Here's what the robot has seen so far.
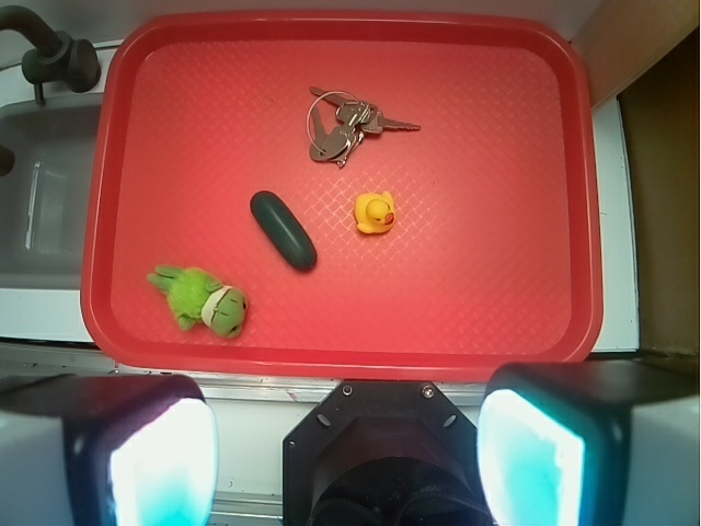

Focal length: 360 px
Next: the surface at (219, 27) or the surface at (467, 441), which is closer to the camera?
the surface at (467, 441)
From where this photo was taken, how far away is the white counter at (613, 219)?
12 in
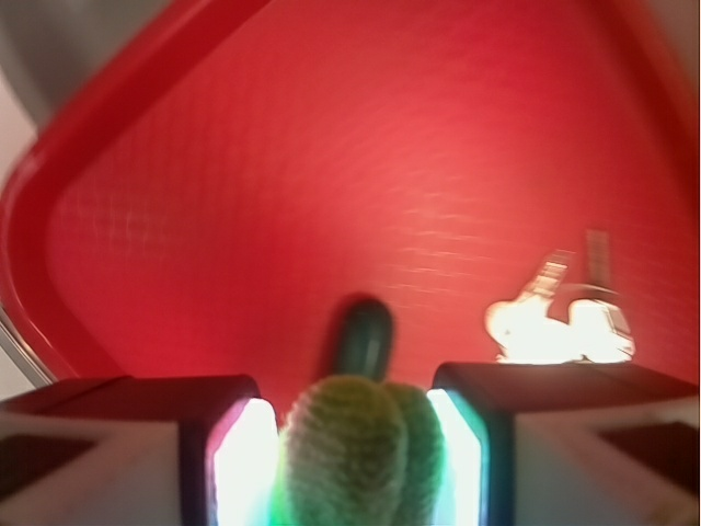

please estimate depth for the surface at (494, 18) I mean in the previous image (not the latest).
12 in
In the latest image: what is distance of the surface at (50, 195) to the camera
6 in
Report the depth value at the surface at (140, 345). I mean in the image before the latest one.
11 in
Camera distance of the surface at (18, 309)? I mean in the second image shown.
6 in
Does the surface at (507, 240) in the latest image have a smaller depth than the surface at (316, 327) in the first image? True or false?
true
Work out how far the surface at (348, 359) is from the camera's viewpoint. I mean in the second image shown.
6 in
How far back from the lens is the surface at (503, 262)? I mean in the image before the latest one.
11 in
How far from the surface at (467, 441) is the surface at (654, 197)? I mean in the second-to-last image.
10 in
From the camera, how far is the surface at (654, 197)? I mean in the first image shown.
11 in
